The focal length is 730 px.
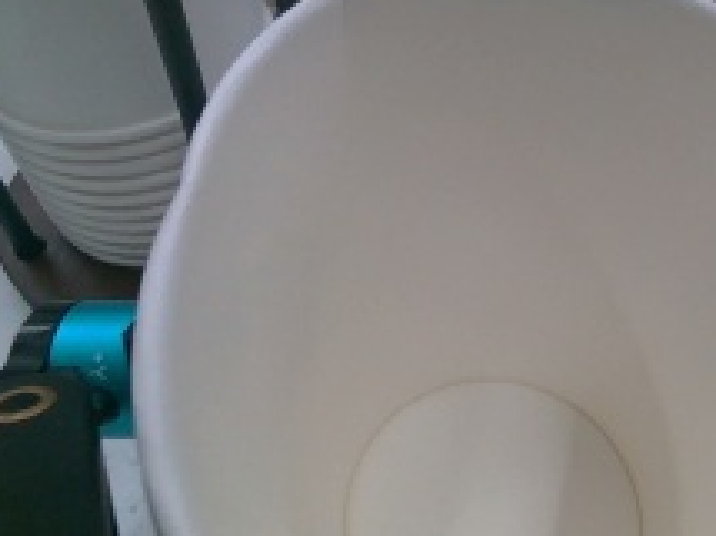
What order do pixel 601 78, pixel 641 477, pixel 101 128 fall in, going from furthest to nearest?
pixel 101 128 → pixel 641 477 → pixel 601 78

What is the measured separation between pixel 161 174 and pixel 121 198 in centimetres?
1.3

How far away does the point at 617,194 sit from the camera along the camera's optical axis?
0.107 m

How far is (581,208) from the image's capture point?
0.373 feet

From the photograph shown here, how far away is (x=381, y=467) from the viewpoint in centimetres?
13.2

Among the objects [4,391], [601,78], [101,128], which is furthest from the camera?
[101,128]

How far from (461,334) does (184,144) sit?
85 mm

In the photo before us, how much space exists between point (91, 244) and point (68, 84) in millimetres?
54

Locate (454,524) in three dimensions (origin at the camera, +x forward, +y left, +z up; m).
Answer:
(0.123, -0.017, -0.044)

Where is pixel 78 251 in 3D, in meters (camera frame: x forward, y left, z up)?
(0.217, 0.079, 0.005)

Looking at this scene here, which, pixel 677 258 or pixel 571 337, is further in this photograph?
pixel 571 337

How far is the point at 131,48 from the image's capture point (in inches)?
6.30

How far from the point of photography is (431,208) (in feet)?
0.383

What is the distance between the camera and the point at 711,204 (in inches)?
3.68

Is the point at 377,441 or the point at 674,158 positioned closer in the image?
the point at 674,158

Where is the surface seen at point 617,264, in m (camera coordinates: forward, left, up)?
(0.115, -0.043, 0.001)

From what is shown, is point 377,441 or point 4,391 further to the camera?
point 377,441

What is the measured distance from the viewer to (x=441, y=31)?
0.321 feet

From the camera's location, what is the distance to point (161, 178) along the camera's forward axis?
0.184m

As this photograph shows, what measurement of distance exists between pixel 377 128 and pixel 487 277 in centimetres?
4.0

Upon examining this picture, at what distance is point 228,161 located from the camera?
8.3 cm

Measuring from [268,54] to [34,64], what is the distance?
9.9 centimetres
